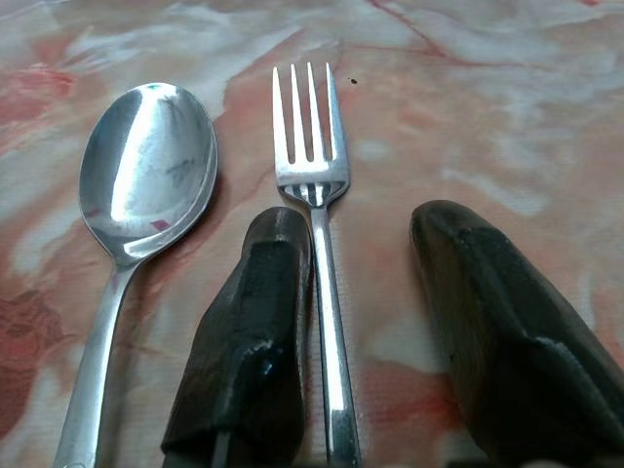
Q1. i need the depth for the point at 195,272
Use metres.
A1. 0.103 metres

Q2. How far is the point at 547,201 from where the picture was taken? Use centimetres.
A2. 11.4 centimetres

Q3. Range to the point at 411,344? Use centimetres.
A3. 8.8 centimetres

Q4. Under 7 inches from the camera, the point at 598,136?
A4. yes

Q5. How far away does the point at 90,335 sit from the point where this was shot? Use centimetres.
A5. 8.7 centimetres

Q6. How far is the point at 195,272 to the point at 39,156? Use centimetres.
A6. 8.2 centimetres

